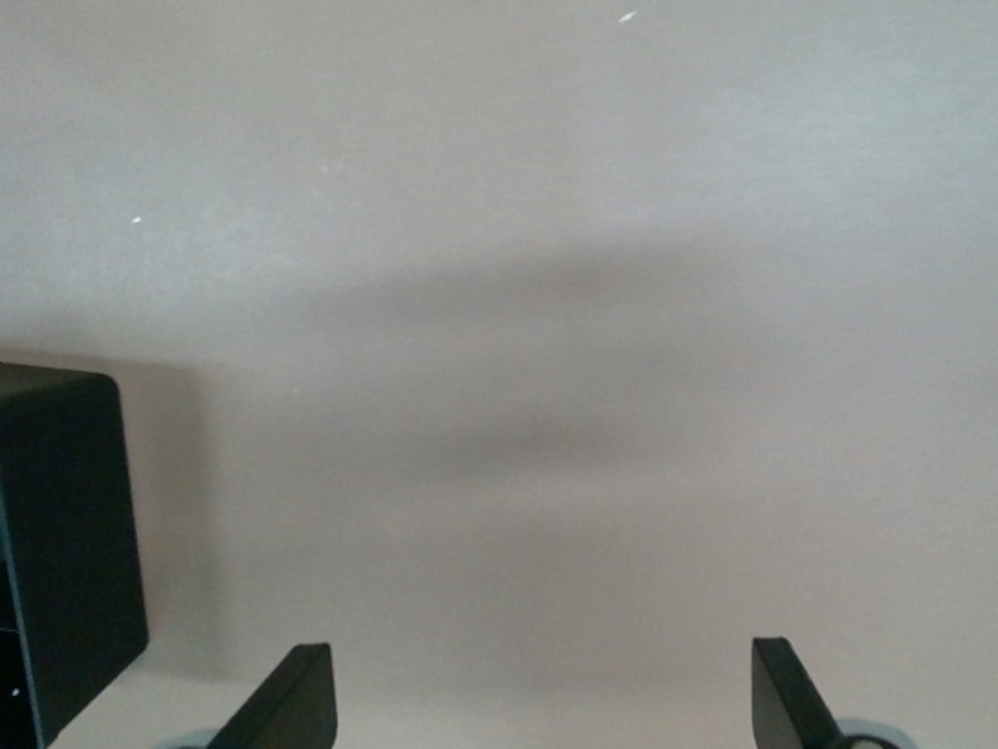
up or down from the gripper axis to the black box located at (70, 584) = down
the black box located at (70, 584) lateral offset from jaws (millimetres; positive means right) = -326
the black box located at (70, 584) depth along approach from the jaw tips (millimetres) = 287
